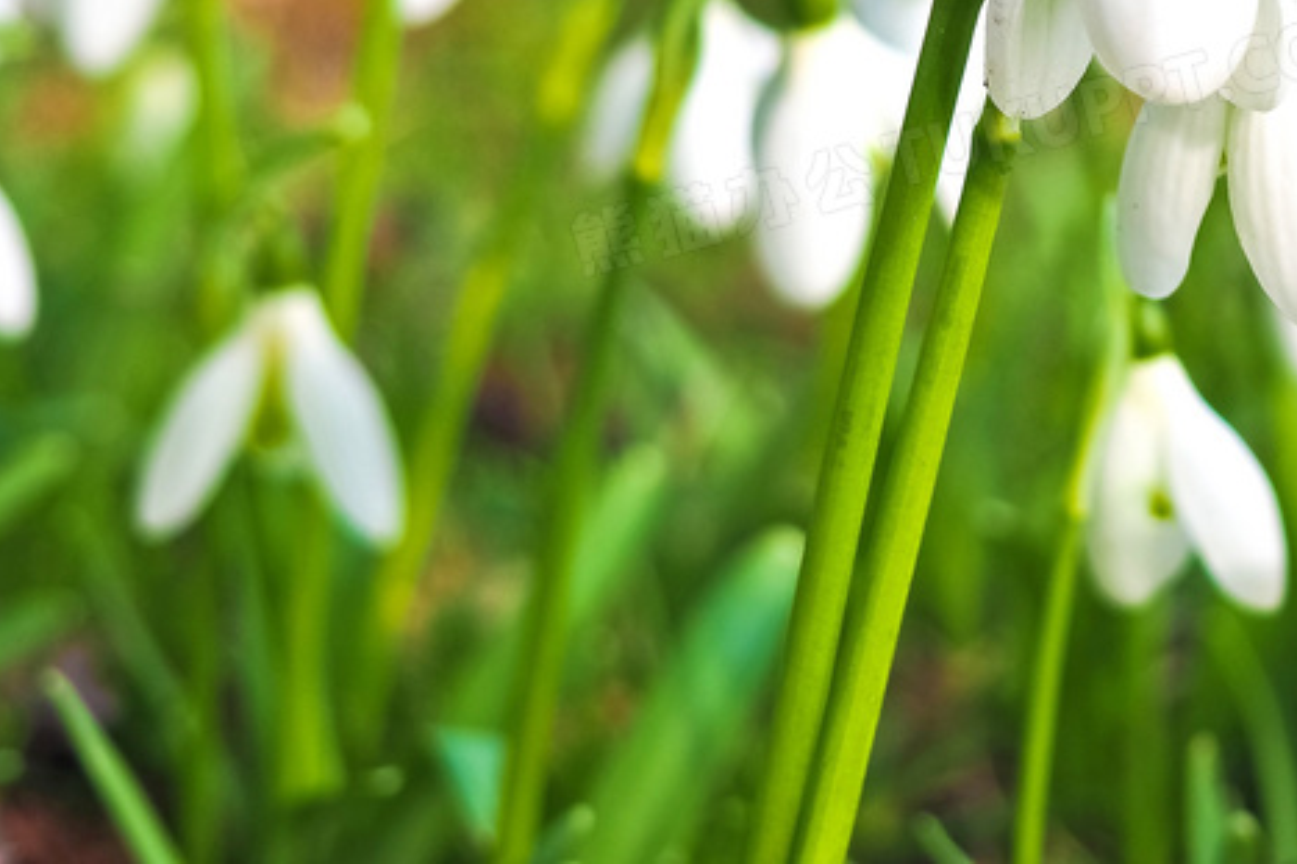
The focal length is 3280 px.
Question: Can you see whether the green stem at (556, 579) or the slender stalk at (904, 504) is farther from the camera?
Answer: The green stem.

Question: What's the slender stalk at (904, 504)'s width?
Answer: 0.3 cm.

